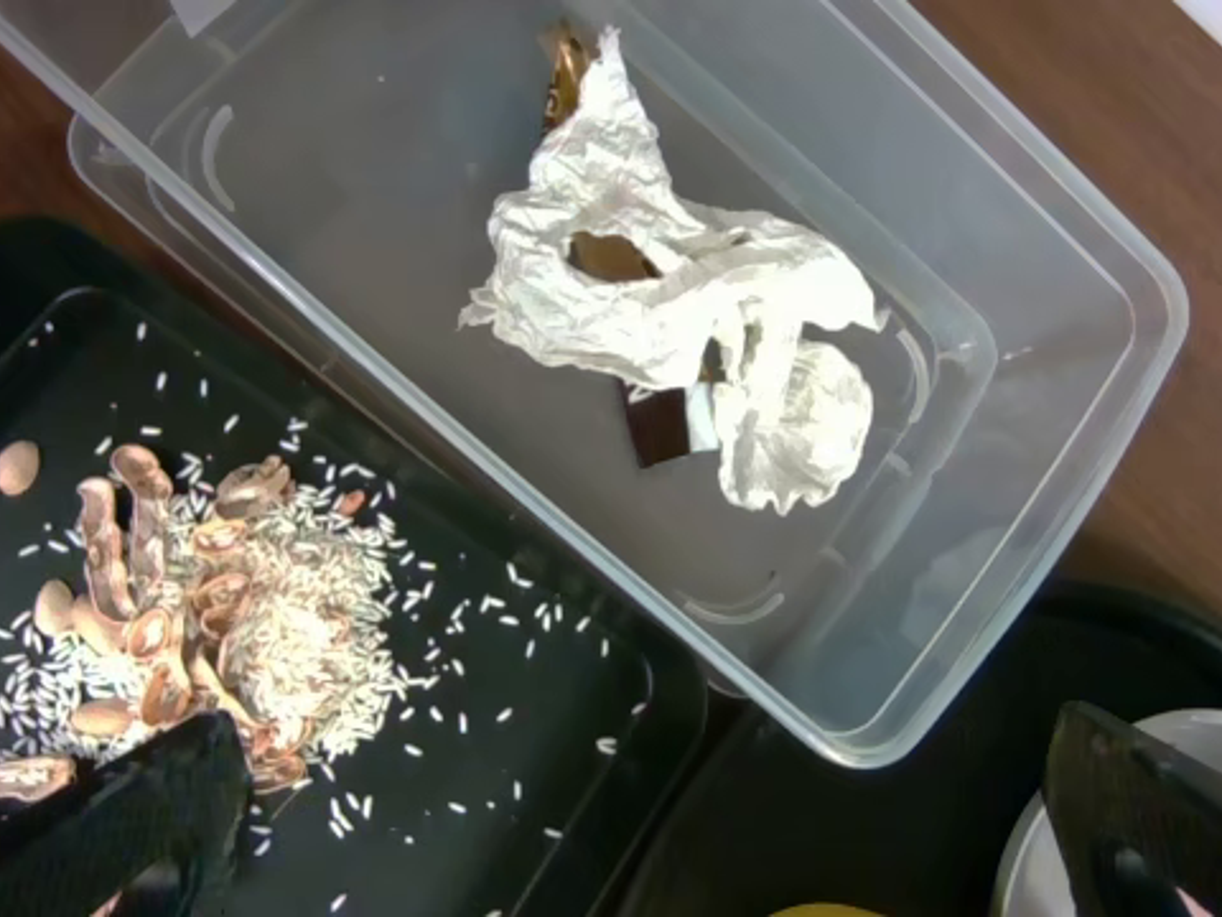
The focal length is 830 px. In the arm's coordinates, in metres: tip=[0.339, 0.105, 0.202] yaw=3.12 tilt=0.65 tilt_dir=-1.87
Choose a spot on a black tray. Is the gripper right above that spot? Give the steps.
Black tray: at (8, 357)
Spot straight below the gripper: (528, 646)
Offset right in the picture ≈ -0.176 m
Offset up in the picture ≈ 0.093 m
Picture right, in the arm's axes = (cos(yaw), sin(yaw)) = (cos(3.12), sin(3.12)) = (-1.000, 0.022)
Picture up, in the arm's axes = (-sin(yaw), cos(yaw)) = (-0.022, -1.000)
Move = offset right · picture right + offset up · picture up = -0.176 · (-1.000, 0.022) + 0.093 · (-0.022, -1.000) = (0.174, -0.097) m
New position = tip + move = (0.339, 0.105) + (0.174, -0.097) = (0.513, 0.008) m
Length of the move = √(0.174² + (-0.097)²) = 0.199 m
Lined up (within 0.02 m)? 0.199 ≥ 0.02, so no
